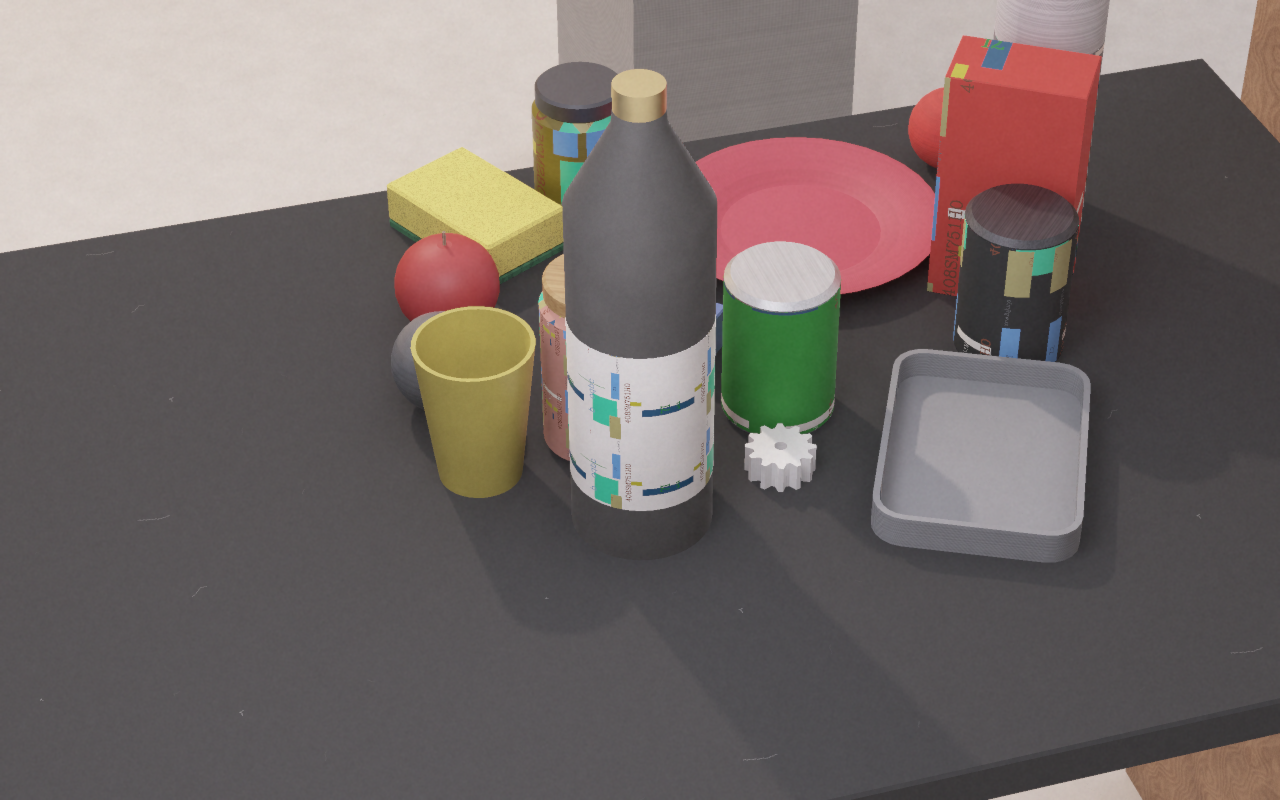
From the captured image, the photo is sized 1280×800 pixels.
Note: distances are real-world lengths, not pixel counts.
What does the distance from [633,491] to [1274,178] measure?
0.635 m

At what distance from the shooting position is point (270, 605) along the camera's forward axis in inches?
57.72

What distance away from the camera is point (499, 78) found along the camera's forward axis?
358.3 cm

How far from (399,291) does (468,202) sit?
0.118 metres

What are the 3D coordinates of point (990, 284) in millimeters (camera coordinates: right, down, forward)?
(228, -75, 1593)

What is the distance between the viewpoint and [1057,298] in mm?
1602

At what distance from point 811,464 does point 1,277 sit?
0.603 meters

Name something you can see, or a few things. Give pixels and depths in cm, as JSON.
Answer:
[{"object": "tray", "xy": [983, 456], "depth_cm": 156.6}, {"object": "box", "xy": [1008, 134], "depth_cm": 161.5}]

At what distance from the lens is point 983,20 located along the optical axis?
370.7 cm

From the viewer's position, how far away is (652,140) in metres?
1.341

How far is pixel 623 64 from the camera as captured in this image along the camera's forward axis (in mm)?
3029

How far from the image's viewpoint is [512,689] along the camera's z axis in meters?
1.410

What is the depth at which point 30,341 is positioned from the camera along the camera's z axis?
1.673 m

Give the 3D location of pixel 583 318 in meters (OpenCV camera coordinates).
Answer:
(-0.032, -0.047, 1.399)

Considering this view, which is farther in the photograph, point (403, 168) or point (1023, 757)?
point (403, 168)

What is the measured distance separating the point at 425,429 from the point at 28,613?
0.930ft

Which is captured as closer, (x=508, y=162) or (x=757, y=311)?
(x=757, y=311)

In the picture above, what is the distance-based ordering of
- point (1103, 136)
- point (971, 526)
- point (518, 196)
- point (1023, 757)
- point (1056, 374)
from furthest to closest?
point (1103, 136) > point (518, 196) > point (1056, 374) > point (971, 526) > point (1023, 757)
